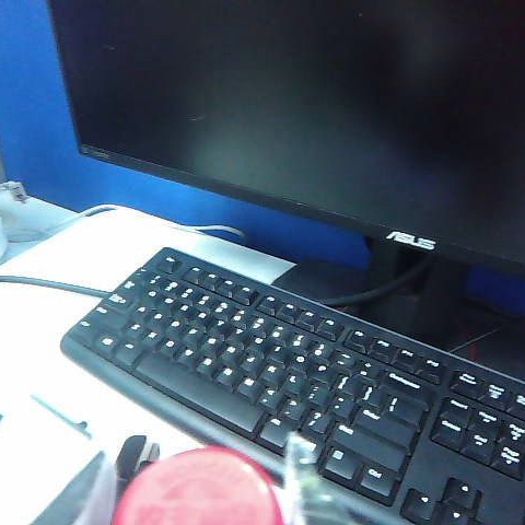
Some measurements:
(1) Left or right: where is the keyboard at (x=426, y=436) relative to the jaws?
Solution: right
(2) In the direction the gripper is pointing, how far off is the keyboard (cm)? Leave out the unit.
Solution: 16.5
